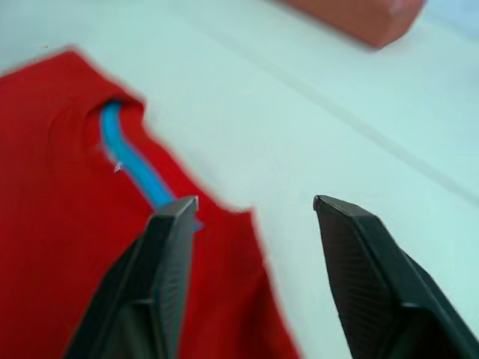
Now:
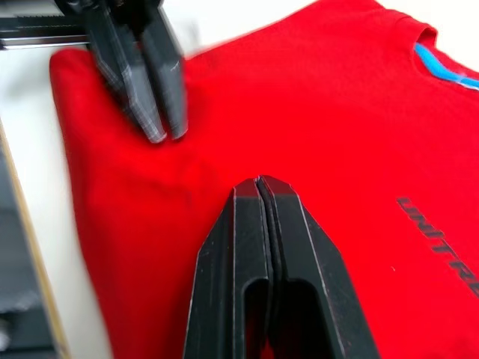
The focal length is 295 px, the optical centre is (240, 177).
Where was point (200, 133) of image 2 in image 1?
out of view
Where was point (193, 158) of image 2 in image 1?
out of view
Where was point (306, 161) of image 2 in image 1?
out of view
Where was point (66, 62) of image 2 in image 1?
out of view
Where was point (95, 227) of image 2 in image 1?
out of view
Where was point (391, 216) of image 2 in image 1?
out of view
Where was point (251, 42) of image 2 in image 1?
out of view
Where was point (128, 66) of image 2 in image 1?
out of view
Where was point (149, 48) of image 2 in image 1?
out of view
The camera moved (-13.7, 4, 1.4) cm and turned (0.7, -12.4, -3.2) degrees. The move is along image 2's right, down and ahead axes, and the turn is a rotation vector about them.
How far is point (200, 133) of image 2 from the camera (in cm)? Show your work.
In image 1: out of view, so can't triangulate
Depth by eye: about 12.0 cm
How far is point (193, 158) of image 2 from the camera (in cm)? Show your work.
In image 1: out of view, so can't triangulate
Depth by eye: about 11.1 cm
